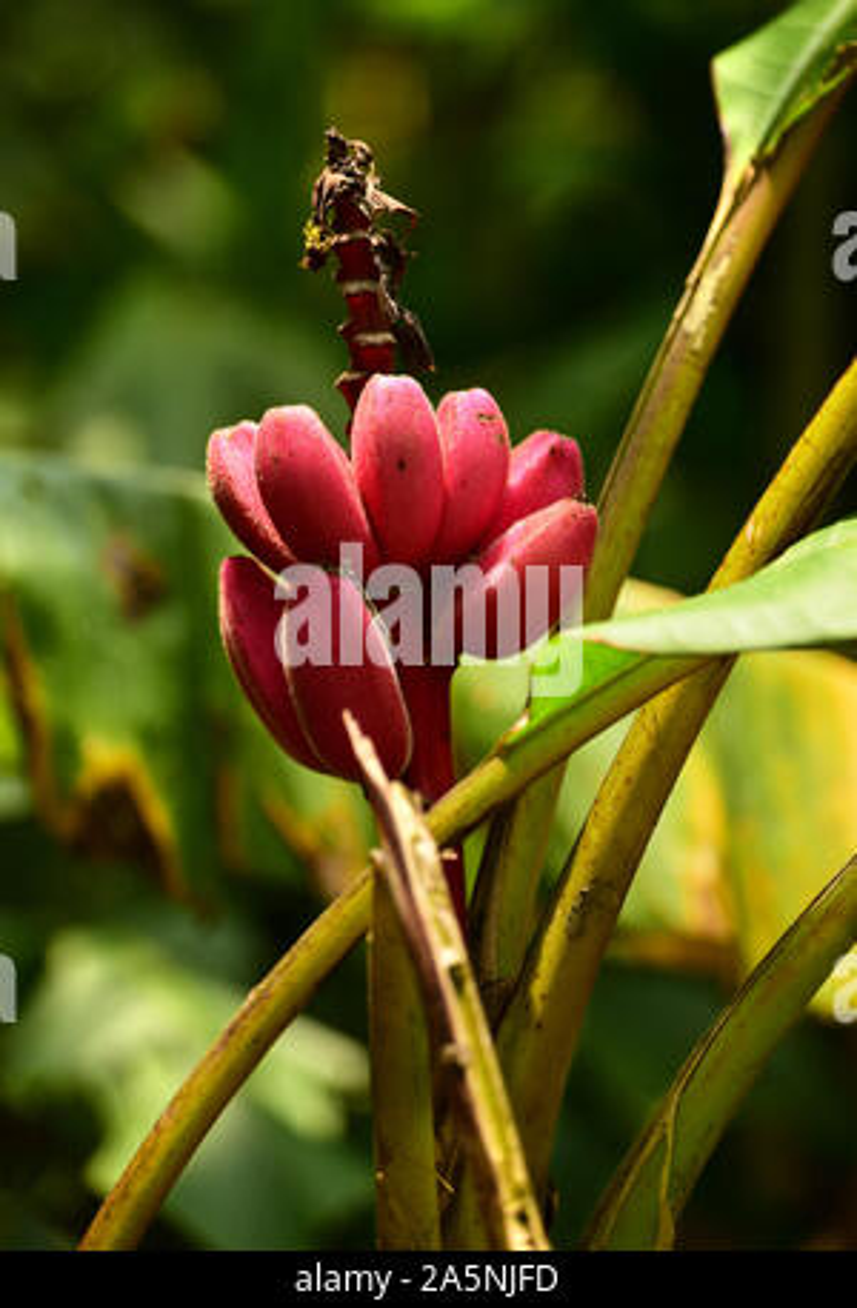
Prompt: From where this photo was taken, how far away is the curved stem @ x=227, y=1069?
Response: I'd say 923 millimetres.

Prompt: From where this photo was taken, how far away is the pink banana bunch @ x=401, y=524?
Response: I'd say 967 millimetres.

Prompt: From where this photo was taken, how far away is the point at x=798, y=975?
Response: I'd say 969 millimetres.

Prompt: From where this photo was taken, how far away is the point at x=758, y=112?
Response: I'd say 1184 millimetres.

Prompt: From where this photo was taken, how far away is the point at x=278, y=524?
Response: I'd say 962 millimetres.

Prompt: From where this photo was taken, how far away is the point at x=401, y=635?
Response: I'd say 969 millimetres.

